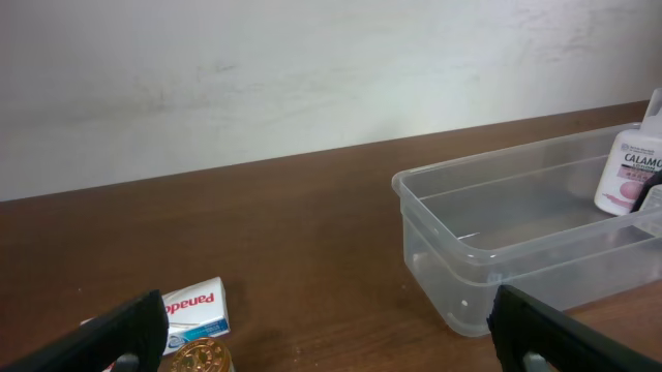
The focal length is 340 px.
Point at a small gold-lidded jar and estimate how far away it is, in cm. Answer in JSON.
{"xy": [203, 355], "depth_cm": 22.1}
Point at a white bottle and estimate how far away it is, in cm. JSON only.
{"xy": [635, 155], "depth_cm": 34.9}
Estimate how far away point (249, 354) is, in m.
0.276
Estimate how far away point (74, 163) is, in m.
0.560
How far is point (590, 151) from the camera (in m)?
0.370
